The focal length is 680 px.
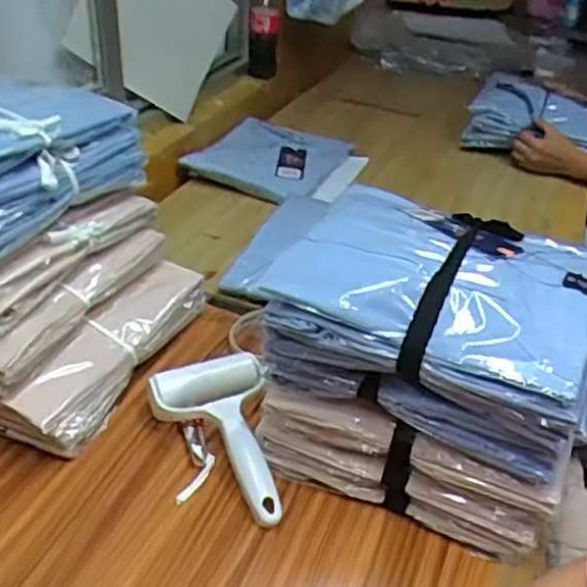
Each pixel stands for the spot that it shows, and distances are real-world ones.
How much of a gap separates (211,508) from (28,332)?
228mm

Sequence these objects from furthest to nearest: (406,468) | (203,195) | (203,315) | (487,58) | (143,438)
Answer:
(487,58) > (203,195) > (203,315) > (143,438) > (406,468)

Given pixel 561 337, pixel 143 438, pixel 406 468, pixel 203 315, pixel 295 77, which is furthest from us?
pixel 295 77

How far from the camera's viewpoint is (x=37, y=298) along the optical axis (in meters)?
0.635

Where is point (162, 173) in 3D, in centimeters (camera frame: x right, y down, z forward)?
(-21.1, -19.3, 110.3)

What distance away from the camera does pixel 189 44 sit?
48.68 inches

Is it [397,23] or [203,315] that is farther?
[397,23]

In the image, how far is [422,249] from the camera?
1.861 ft

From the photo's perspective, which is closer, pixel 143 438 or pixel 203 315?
pixel 143 438

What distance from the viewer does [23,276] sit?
616 millimetres

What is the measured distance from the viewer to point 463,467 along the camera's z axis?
55.1 cm

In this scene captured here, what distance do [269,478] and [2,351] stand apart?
26.1 centimetres

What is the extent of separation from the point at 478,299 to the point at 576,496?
527 millimetres

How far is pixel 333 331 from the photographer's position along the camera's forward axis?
53.3 centimetres

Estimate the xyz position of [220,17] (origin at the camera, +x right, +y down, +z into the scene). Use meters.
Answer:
(-0.125, -0.472, 1.167)

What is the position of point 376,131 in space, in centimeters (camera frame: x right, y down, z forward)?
(17.0, -33.1, 139.1)

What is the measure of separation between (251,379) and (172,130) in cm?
55.5

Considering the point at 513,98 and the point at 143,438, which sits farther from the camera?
the point at 513,98

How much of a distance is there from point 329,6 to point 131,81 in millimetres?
405

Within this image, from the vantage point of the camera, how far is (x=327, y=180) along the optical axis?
3.596 ft

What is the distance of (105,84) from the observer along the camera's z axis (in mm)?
1005

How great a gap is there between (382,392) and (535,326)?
13.3 centimetres

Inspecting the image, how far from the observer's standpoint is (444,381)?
508 mm
